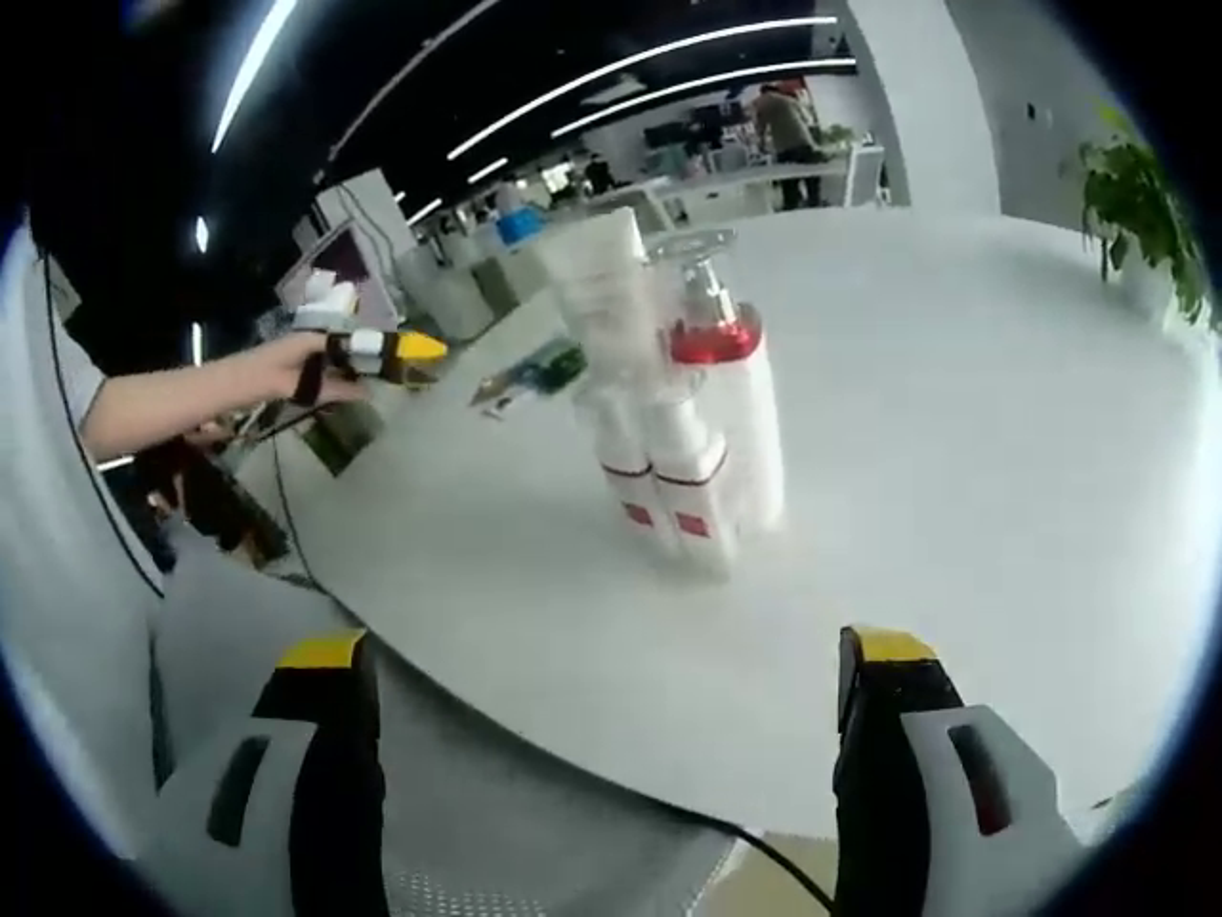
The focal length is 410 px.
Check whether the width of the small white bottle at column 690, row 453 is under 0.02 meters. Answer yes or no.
No.
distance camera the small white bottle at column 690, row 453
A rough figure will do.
That's 0.16 meters.
